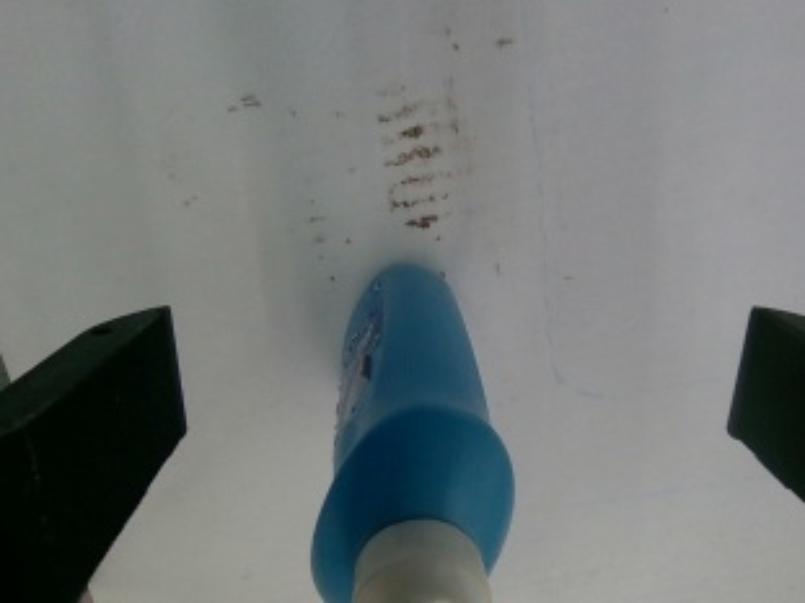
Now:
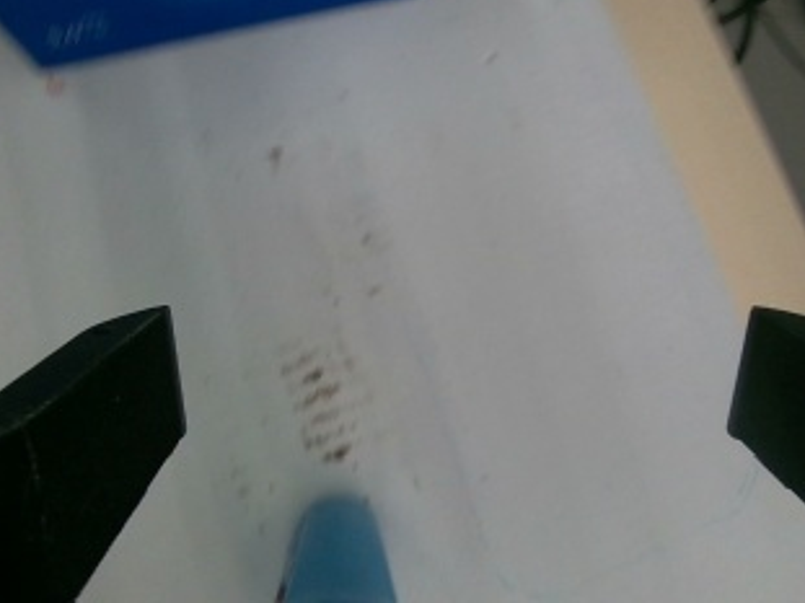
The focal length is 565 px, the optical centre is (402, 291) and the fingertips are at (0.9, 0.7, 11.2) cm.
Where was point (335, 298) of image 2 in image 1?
[456, 41]
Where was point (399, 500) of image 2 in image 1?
[476, 279]
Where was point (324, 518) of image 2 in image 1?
[402, 292]
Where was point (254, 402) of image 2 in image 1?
[344, 148]
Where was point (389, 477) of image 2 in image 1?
[471, 255]
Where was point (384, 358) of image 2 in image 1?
[495, 128]
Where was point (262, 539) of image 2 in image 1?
[332, 290]
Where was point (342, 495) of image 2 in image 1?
[420, 262]
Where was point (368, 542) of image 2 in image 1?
[450, 323]
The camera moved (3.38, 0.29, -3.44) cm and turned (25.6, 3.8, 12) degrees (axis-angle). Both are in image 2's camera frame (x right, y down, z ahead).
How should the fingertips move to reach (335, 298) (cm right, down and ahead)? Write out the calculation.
Match in image 1: (456, 41)
Lens distortion: small
Without the rotation = (456, 41) rotated by (-25.6, -3.8, -12) degrees = (392, 305)
Disparity in x = 392 - 335 = 57 px
Pixels from centre = 392 - 402 = -10 px
Depth = (focal length · move right - pixels from centre · move ahead) / disparity = (565 · 3.38 - (-10) · (-3.44)) / 57 = (1909.7 - 34.4) / 57 = 1875.3 / 57 = 32.9 cm
Right of the camera = (x - centre x) · depth / focal length = (335 - 402) · 32.9 / 565 = -3.9 cm
Down from the camera = (y - centre y) · depth / focal length = (298 - 291) · 32.9 / 565 = 0.4 cm
From the fingertips = (right, down, depth) - fingertips = (-3.9, 0.4, 32.9) - (0.9, 0.7, 11.2) = (-4.8, -0.3, 21.7) cm
Between the fingers? no
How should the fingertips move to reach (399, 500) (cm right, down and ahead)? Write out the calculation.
Match in image 1: (476, 279)
Lens distortion: small
Without the rotation = (476, 279) rotated by (-25.6, -3.8, -12) degrees = (467, 531)
Disparity in x = 467 - 399 = 68 px
Pixels from centre = 467 - 402 = 65 px
Depth = (focal length · move right - pixels from centre · move ahead) / disparity = (565 · 3.38 - 65 · (-3.44)) / 68 = (1909.7 - (-223.6)) / 68 = 2133.3 / 68 = 31.4 cm
Right of the camera = (x - centre x) · depth / focal length = (399 - 402) · 31.4 / 565 = -0.2 cm
Down from the camera = (y - centre y) · depth / focal length = (500 - 291) · 31.4 / 565 = 11.6 cm
From the fingertips = (right, down, depth) - fingertips = (-0.2, 11.6, 31.4) - (0.9, 0.7, 11.2) = (-1.1, 10.9, 20.2) cm
Between the fingers? no
